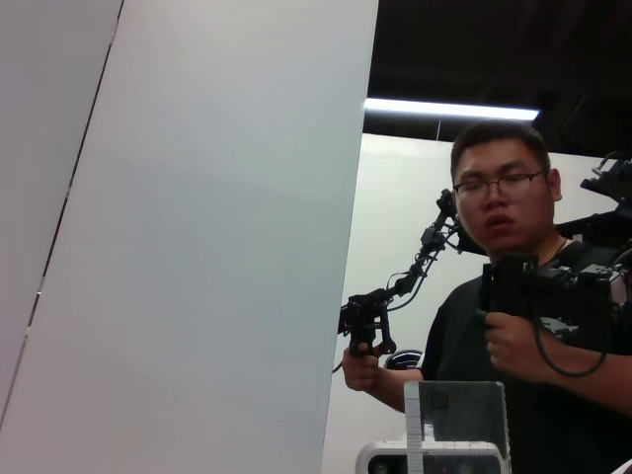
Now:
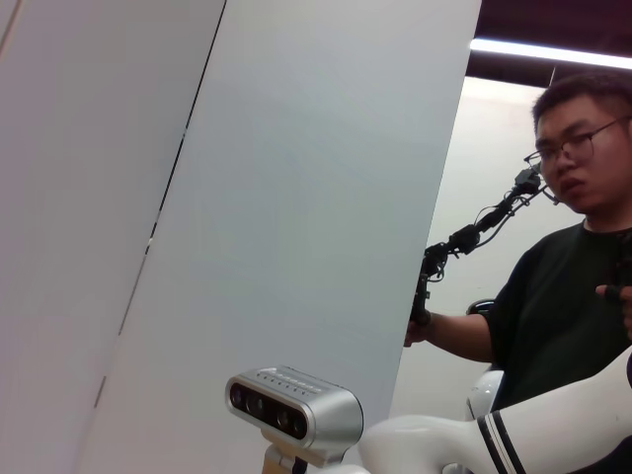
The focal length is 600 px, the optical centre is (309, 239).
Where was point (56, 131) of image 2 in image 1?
out of view
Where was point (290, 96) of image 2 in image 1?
[183, 160]
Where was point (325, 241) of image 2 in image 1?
[232, 313]
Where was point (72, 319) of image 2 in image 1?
out of view
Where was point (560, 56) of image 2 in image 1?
[444, 110]
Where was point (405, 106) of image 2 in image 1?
[306, 164]
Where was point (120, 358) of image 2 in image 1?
out of view
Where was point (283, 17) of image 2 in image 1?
[170, 78]
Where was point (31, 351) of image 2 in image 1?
out of view
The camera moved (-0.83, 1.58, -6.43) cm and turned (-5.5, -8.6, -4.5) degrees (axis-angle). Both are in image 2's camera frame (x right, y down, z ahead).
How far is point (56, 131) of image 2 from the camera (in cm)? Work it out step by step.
In image 1: out of view, so can't triangulate
Depth by eye ~ 63.0 cm
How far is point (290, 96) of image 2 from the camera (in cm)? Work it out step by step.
In image 1: (183, 160)
Lens distortion: small
With the camera's turn undone = (183, 160) rotated by (5.5, 8.6, 4.5) degrees = (282, 96)
Shift in x = 282 - 290 = -8 px, too small to triangulate
Depth by eye ~ 93.3 cm
